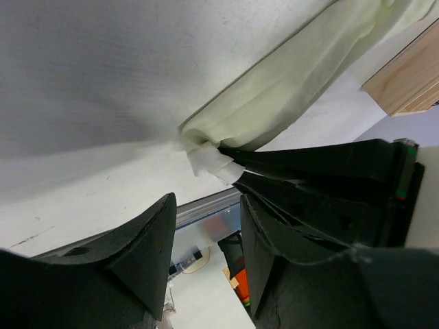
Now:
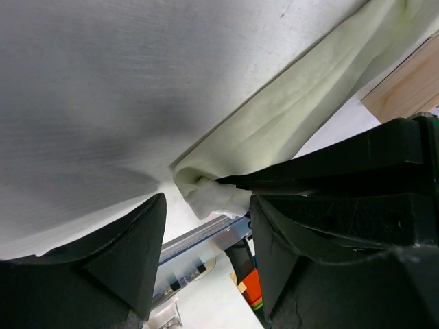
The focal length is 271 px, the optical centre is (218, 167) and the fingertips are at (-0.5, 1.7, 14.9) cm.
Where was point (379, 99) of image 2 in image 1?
[380, 84]
